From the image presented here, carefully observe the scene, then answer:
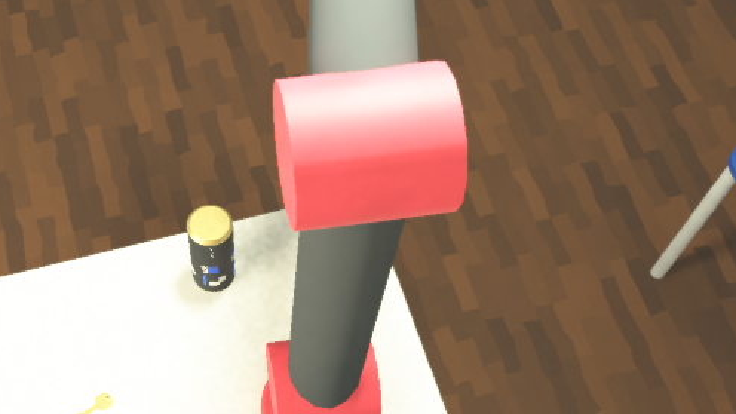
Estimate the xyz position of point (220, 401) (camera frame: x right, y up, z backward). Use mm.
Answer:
(-173, -228, -1259)

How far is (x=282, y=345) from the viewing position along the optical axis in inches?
45.34

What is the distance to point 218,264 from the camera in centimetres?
126.0

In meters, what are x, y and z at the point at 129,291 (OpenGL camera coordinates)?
(-0.293, -0.104, -1.317)

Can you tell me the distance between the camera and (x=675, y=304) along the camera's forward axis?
2.369 meters

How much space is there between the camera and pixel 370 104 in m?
0.685

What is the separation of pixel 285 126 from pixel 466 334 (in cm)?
165.5

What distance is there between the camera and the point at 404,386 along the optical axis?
129.0cm

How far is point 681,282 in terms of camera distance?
239.7 cm

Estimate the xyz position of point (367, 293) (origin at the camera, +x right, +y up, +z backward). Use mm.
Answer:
(-1, -68, -864)

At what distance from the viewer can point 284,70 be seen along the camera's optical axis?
2.583 meters

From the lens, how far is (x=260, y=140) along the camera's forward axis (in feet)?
8.143

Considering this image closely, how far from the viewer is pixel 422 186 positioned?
0.694m
